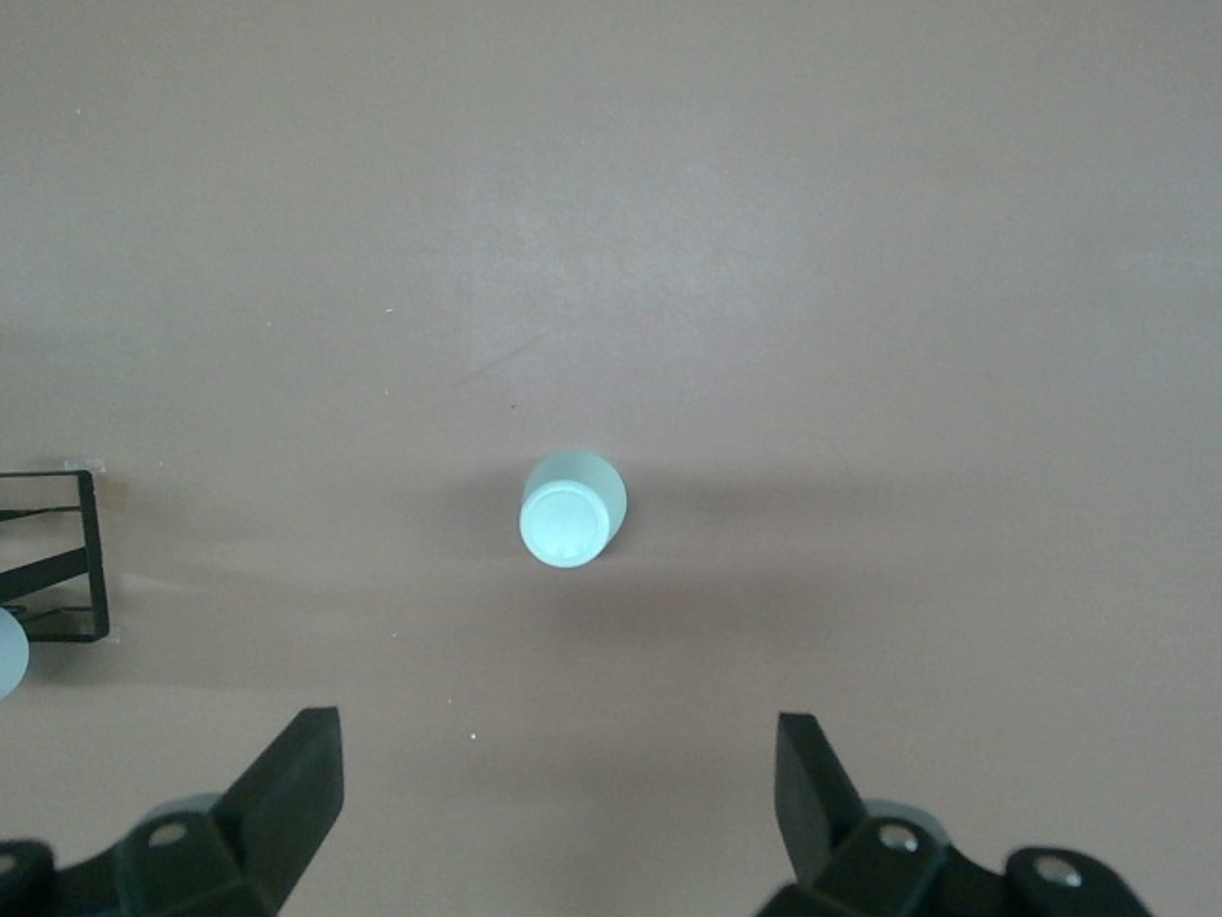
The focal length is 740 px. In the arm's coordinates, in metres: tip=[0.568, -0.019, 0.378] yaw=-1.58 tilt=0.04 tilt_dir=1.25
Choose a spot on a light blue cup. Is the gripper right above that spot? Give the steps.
Light blue cup: at (575, 501)
Where the gripper would land: (614, 498)
Gap right in the image: about -0.022 m
Gap up in the image: about 0.005 m
Image right, in the arm's axes = (cos(yaw), sin(yaw)) = (cos(-1.58), sin(-1.58)) = (-0.009, -1.000)
Image up, in the arm's axes = (-sin(yaw), cos(yaw)) = (1.000, -0.009)
Move = gap right * image right + gap up * image up = -0.022 * (-0.009, -1.000) + 0.005 * (1.000, -0.009) = (0.005, 0.022) m
Goal = tip + move = (0.568, -0.019) + (0.005, 0.022) = (0.573, 0.003) m
Length of the move = sqrt(0.005^2 + 0.022^2) = 0.023 m
Lined up (within 0.02 m)? 0.023 >= 0.02, so no
